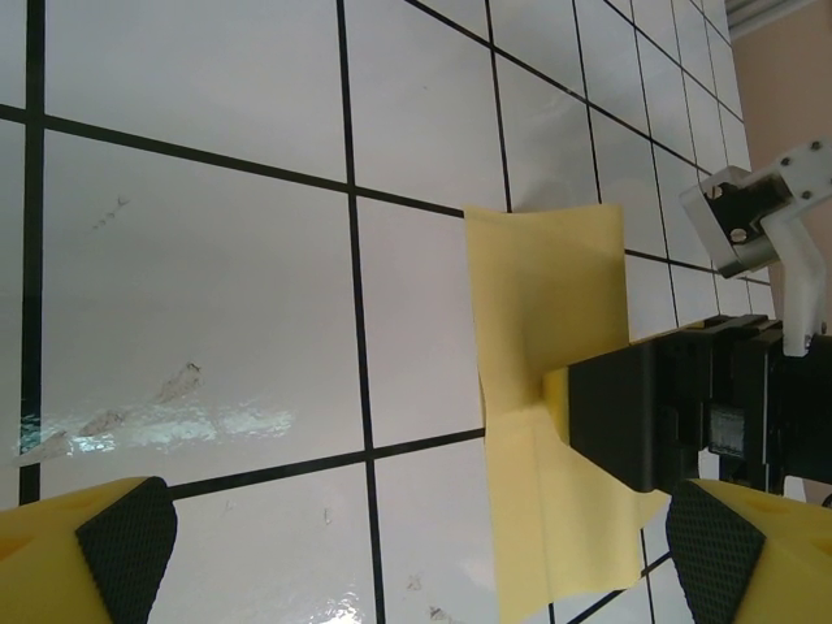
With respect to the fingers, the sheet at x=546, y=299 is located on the right.
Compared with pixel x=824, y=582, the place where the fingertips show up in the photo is higher.
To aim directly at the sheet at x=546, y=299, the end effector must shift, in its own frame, down.
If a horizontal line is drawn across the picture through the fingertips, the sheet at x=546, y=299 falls above it.
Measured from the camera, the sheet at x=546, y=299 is 28 cm away.
